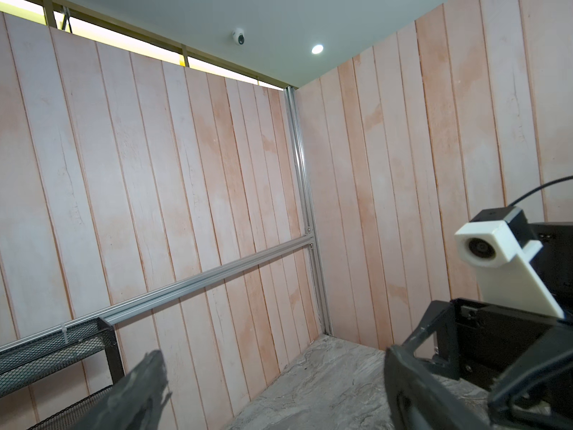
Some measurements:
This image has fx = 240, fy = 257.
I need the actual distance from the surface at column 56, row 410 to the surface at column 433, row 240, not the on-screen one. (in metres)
0.932 m
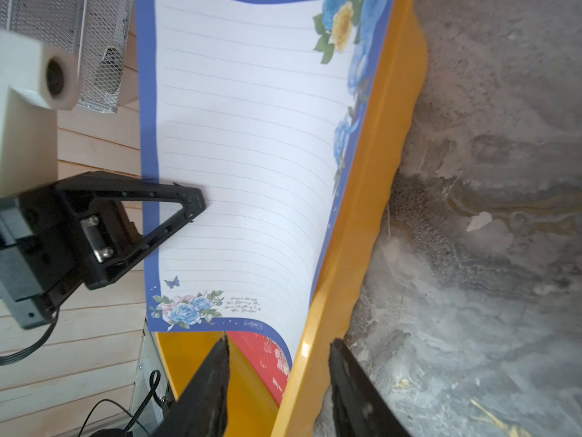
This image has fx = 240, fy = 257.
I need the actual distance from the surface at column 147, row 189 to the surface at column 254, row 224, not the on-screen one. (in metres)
0.069 m
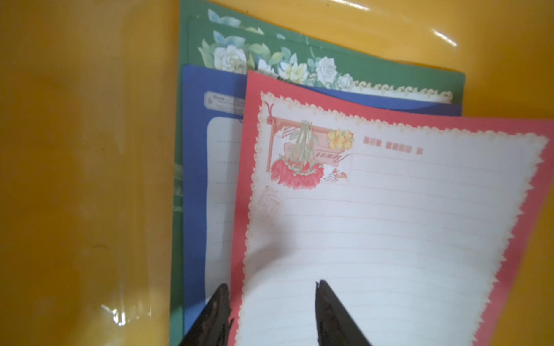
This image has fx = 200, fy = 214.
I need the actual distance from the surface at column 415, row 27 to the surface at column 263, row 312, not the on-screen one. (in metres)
0.168 m
